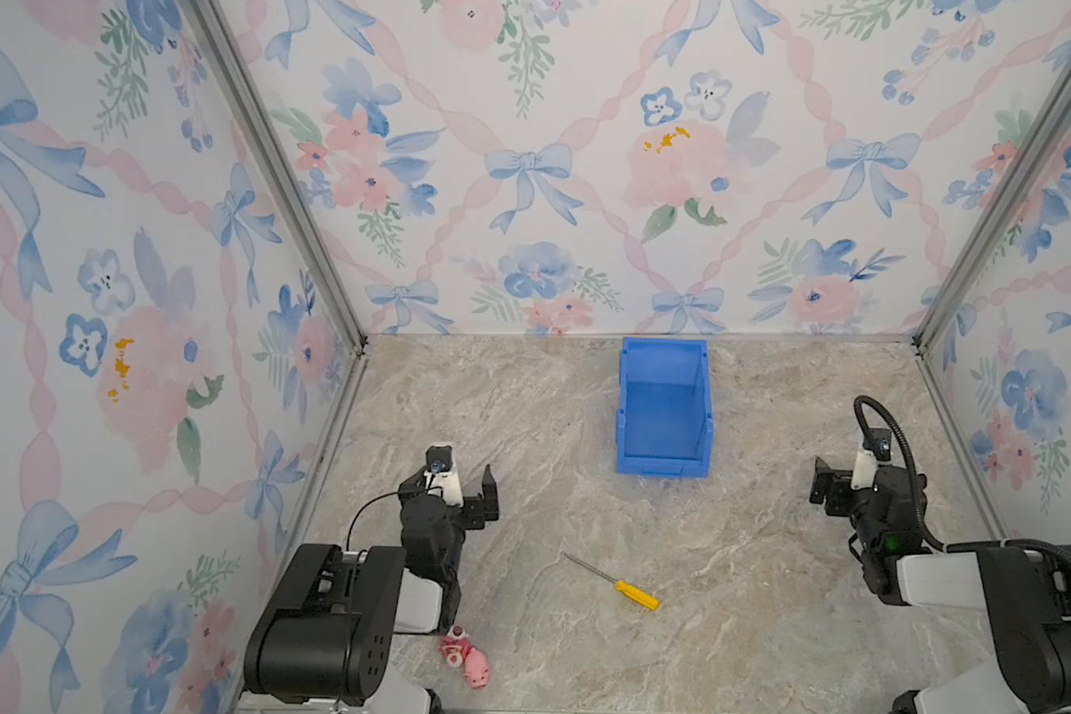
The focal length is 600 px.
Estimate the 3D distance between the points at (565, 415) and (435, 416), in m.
0.242
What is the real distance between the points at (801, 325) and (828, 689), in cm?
70.9
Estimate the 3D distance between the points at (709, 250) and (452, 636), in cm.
77.5
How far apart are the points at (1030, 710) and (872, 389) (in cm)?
73.3
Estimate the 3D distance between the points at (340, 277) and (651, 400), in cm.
64.1
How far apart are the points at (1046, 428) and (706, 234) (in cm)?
62.7
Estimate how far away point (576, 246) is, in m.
1.094
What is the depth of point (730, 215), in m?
1.050
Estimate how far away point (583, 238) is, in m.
1.083
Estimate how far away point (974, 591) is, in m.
0.562
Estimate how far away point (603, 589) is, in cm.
90.1
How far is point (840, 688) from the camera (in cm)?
81.4
